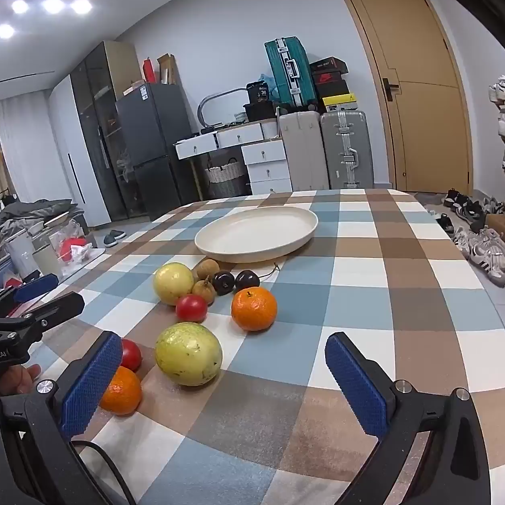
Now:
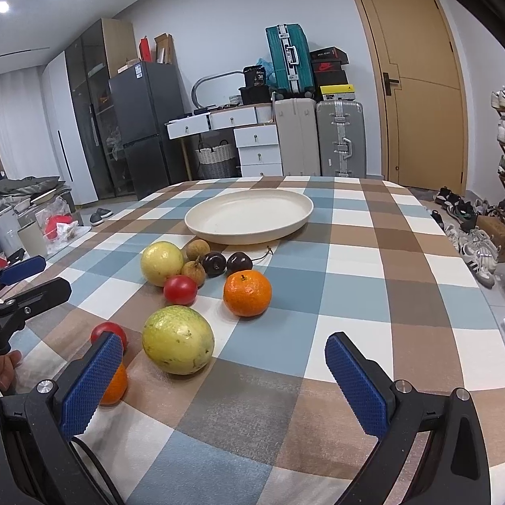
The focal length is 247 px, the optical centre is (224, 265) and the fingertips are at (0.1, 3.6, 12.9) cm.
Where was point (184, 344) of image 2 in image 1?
[193, 357]
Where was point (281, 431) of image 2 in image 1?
[284, 436]
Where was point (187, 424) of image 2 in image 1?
[197, 431]
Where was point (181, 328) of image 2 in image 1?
[190, 343]
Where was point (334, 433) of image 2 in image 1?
[335, 438]
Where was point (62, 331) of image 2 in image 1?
[80, 349]
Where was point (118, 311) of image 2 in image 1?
[133, 329]
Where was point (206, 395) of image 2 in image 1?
[215, 404]
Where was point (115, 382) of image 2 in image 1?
[127, 392]
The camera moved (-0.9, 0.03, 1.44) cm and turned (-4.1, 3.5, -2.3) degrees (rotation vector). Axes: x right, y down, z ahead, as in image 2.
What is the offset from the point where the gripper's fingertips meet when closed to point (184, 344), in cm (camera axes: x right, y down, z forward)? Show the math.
Match in image 1: (193, 357)
Lens distortion: small
Corrected for the turn = (193, 357) rotated by (4.1, -3.5, 2.3) degrees = (175, 337)
Parallax in x = 175 − 184 = -9 px, too small to triangulate
Depth ≈ 16.5 cm
Right of the camera ≈ -2.8 cm
Down from the camera ≈ 5.5 cm
Offset = (right, down, depth) − fingertips = (-2.8, 5.5, 16.5) − (0.1, 3.6, 12.9) = (-2.9, 1.9, 3.6) cm
Would the fingertips close on that exact spot? no
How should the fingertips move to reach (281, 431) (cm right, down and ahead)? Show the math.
Match in image 1: (284, 436)
Lens distortion: noticeable, but triangulation still works here
Corrected for the turn = (284, 436) rotated by (4.1, -3.5, 2.3) degrees = (260, 411)
Parallax in x = 260 − 281 = -21 px
Pixels from centre = 260 − 224 = 36 px
Depth = (focal length × move right − pixels from centre × move ahead) / parallax = (247 × (-0.9) − 36 × 1.44) / (-21) = (-222.3 − 51.84) / (-21) = -274.14 / (-21) = 13.1 cm
Right of the camera ≈ 3.7 cm
Down from the camera ≈ 10.8 cm
Offset = (right, down, depth) − fingertips = (3.7, 10.8, 13.1) − (0.1, 3.6, 12.9) = (3.6, 7.2, 0.2) cm
Would the fingertips close on that exact spot? no
